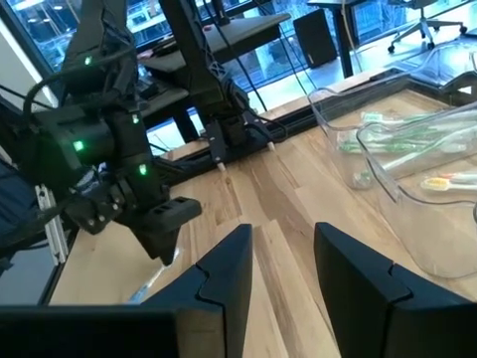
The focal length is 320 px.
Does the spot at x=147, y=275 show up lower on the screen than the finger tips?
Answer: yes
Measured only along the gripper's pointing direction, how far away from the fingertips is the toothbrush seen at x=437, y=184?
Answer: ~0.274 metres
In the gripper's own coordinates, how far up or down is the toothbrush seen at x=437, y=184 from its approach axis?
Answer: down by 0.091 metres
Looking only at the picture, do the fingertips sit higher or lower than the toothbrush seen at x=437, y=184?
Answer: lower
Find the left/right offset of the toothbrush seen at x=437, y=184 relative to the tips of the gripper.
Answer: right by 0.212 metres
